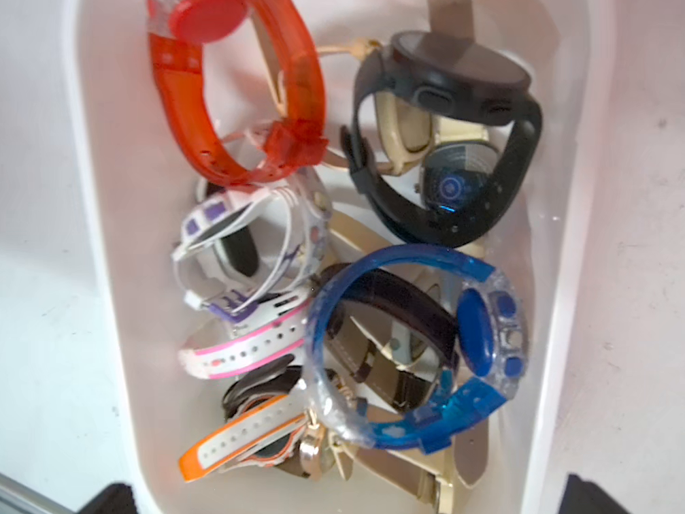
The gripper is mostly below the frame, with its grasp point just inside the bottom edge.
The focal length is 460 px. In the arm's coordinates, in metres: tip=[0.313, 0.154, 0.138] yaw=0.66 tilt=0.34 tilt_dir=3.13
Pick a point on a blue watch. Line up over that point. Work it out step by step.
Blue watch: pixel (492, 335)
Going straight down, the gripper lands at: (418, 335)
Gap right in the picture ≈ 0.026 m
Gap up in the picture ≈ 0.008 m
Picture right, in the arm's axes = (cos(yaw), sin(yaw)) = (cos(0.66), sin(0.66)) = (0.790, 0.613)
Picture up, in the arm's axes = (-sin(yaw), cos(yaw)) = (-0.613, 0.790)
Move = gap right * picture right + gap up * picture up = 0.026 * (0.790, 0.613) + 0.008 * (-0.613, 0.790) = (0.016, 0.022) m
Goal = tip + move = (0.313, 0.154) + (0.016, 0.022) = (0.329, 0.176) m
Distance to move = sqrt(0.016^2 + 0.022^2) = 0.027 m
Already lined up (within 0.02 m)? 0.027 >= 0.02, so no
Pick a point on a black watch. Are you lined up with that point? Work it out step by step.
Black watch: pixel (446, 73)
Going straight down, the gripper lands at: (418, 335)
Gap right in the picture ≈ 0.009 m
Gap up in the picture ≈ 0.084 m
Picture right, in the arm's axes = (cos(yaw), sin(yaw)) = (cos(0.66), sin(0.66)) = (0.790, 0.613)
Picture up, in the arm's axes = (-sin(yaw), cos(yaw)) = (-0.613, 0.790)
Move = gap right * picture right + gap up * picture up = 0.009 * (0.790, 0.613) + 0.084 * (-0.613, 0.790) = (-0.044, 0.072) m
Goal = tip + move = (0.313, 0.154) + (-0.044, 0.072) = (0.269, 0.226) m
Distance to move = sqrt((-0.044)^2 + 0.072^2) = 0.084 m
Lined up (within 0.02 m)? 0.084 >= 0.02, so no
